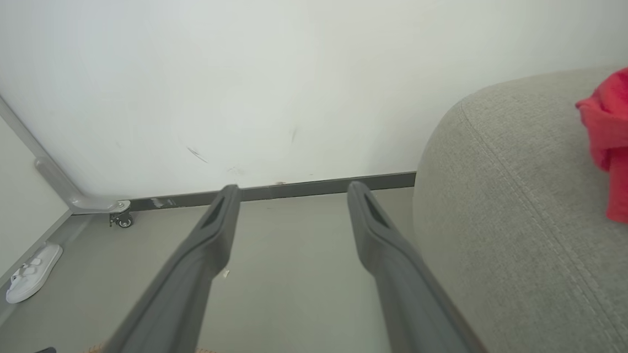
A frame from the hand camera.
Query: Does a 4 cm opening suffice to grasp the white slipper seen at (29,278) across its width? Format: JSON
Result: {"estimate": false}
